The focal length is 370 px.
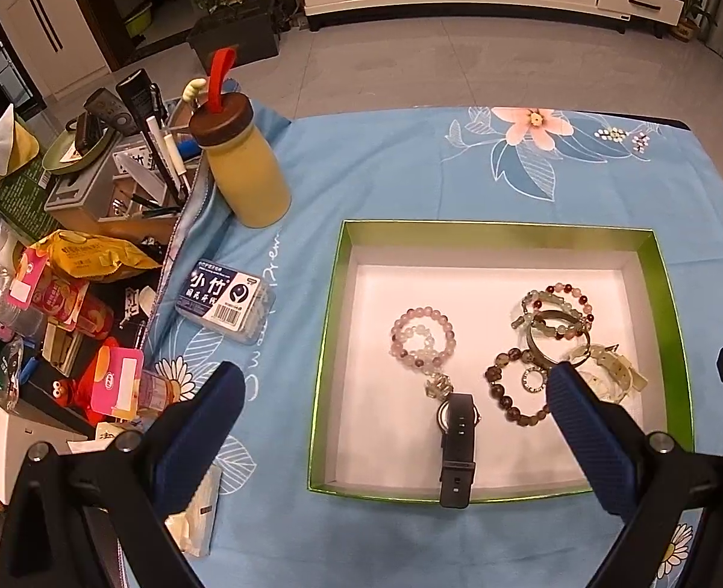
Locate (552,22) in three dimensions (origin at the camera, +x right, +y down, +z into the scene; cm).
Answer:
(94.6, -135.9, 131.0)

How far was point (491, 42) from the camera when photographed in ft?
4.09

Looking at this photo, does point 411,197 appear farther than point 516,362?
Yes

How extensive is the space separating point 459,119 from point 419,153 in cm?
8.0

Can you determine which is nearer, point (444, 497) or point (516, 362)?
point (444, 497)

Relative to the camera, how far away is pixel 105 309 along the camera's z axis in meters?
0.36

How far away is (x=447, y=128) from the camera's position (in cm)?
41.8

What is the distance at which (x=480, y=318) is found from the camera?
1.035ft

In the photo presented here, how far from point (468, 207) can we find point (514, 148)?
0.12 meters

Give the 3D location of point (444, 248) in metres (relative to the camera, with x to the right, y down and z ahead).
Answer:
(0.070, -0.039, 0.308)

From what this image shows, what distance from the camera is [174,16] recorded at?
2.02 metres

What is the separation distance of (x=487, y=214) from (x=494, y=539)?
0.31 m

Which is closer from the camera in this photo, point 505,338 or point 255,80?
point 505,338

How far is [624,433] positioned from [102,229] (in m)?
0.50

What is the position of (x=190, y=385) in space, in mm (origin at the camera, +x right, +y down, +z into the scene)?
(-166, 90, 324)

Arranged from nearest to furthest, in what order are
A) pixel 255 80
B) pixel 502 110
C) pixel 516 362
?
1. pixel 516 362
2. pixel 502 110
3. pixel 255 80

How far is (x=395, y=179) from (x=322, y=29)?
5.080 ft

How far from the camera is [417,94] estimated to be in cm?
113.8

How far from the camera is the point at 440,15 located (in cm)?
136.5

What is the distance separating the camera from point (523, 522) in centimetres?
23.7

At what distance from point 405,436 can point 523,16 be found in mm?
1938

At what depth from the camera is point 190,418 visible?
0.09m

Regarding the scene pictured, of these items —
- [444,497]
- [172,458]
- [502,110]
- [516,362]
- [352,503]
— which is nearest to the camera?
[172,458]
